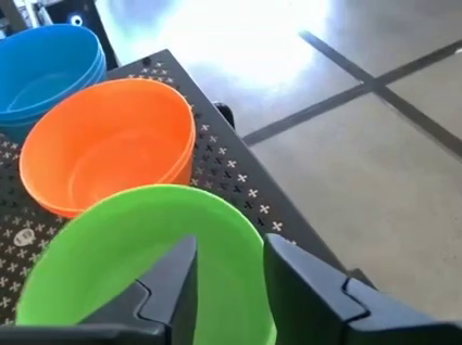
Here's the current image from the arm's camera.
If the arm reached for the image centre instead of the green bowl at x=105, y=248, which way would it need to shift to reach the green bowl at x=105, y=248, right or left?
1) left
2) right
1
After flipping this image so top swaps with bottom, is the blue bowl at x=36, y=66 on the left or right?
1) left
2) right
1
